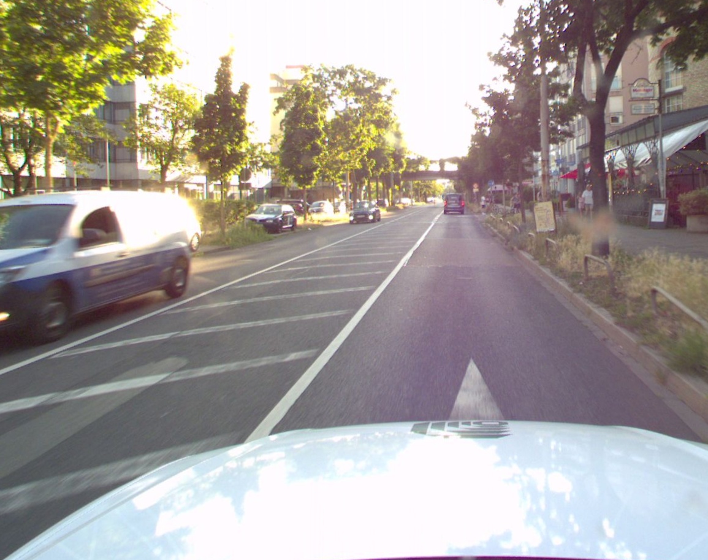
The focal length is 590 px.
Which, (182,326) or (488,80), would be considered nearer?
(182,326)

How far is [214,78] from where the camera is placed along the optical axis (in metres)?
23.8

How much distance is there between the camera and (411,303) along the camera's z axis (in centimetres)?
880

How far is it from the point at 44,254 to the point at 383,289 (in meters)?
4.85

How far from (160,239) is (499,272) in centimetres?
643

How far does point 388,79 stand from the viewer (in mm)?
51595

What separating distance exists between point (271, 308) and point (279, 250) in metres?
11.5

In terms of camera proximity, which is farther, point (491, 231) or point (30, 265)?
point (491, 231)

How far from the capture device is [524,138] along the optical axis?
78.4 feet

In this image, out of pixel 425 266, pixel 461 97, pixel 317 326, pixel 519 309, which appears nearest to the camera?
pixel 317 326

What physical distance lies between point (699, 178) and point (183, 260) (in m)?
24.5

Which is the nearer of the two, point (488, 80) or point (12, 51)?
point (12, 51)

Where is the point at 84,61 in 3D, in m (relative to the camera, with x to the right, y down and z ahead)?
(-6.46, -5.34, 15.22)

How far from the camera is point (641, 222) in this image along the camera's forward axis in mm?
19901

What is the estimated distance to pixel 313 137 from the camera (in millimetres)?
35747

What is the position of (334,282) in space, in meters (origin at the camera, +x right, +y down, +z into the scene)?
(-0.28, 0.02, 11.19)

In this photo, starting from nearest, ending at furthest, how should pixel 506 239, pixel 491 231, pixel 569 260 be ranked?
pixel 569 260, pixel 506 239, pixel 491 231

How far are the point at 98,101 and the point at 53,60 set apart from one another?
1.95 m

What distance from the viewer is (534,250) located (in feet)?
48.5

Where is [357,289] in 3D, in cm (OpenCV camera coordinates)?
(13, 13, 1040)

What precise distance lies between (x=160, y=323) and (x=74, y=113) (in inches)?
321

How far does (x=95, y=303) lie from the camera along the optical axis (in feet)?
27.6

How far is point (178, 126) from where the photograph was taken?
146 ft
